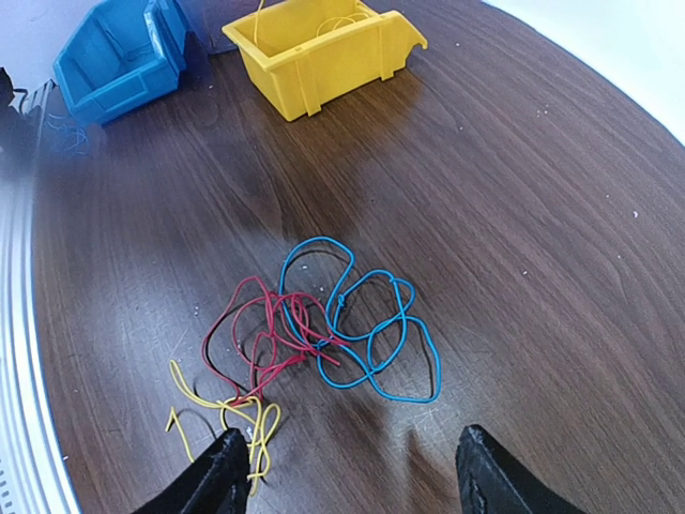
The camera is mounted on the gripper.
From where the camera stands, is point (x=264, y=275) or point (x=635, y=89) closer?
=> Point (x=264, y=275)
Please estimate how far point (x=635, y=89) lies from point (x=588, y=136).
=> 6.1 in
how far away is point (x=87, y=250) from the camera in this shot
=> 11.9 in
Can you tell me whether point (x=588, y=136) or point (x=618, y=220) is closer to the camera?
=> Point (x=618, y=220)
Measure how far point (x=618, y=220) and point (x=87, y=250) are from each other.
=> 19.6 in
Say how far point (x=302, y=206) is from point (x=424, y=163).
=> 4.3 in
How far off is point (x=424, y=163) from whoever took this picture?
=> 11.7 in
